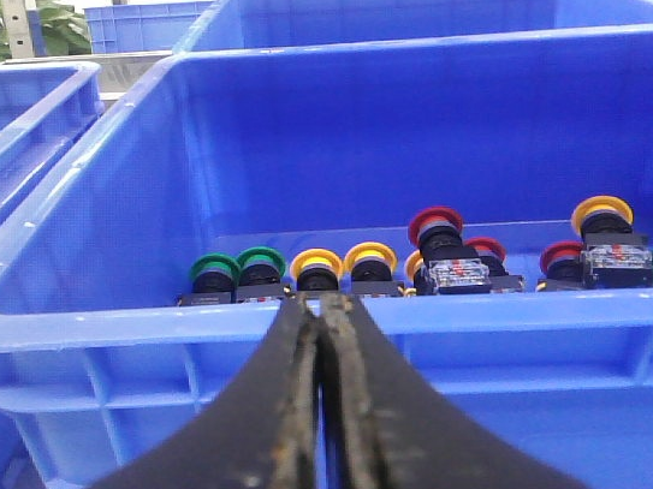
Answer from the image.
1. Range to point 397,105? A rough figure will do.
435 millimetres
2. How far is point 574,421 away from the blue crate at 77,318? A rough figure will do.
157 millimetres
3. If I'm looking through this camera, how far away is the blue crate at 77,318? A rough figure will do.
174 millimetres
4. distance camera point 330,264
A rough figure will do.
413 millimetres
